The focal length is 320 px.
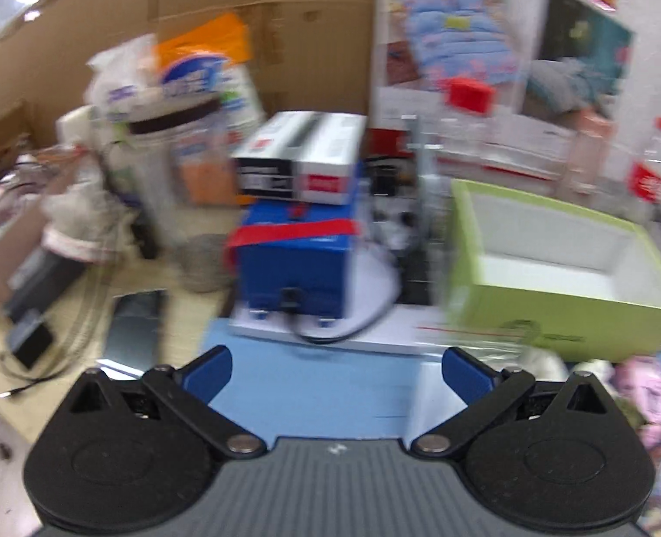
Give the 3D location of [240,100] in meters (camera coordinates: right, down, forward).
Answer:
(-0.112, -0.207, 0.349)

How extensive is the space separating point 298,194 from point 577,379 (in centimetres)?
24.2

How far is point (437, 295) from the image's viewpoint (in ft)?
0.997

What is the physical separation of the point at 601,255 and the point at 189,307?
0.507 m

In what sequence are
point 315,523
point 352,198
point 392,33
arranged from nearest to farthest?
point 315,523
point 352,198
point 392,33

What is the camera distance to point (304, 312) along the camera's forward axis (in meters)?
0.285

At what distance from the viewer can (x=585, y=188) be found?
308 mm

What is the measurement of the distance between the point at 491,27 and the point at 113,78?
19.59 inches

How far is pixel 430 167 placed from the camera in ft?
0.936

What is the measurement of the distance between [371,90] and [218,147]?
230 millimetres

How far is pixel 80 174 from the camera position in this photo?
0.954ft

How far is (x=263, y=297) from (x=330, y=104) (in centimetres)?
28.6

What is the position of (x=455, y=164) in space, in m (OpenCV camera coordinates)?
(0.137, -0.115, 0.325)

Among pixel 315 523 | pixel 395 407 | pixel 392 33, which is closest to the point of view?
pixel 315 523

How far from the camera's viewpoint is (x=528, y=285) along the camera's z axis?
31.6 centimetres

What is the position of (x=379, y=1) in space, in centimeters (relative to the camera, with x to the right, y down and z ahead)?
(5.5, -31.9, 28.5)

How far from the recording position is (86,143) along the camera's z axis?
381 millimetres

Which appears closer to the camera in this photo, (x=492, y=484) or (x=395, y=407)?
(x=492, y=484)

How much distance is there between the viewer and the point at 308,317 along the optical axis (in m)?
0.286

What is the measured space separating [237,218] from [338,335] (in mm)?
146

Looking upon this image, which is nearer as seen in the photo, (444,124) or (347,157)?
(347,157)

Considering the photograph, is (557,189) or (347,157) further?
(557,189)

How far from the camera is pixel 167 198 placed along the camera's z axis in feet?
0.830
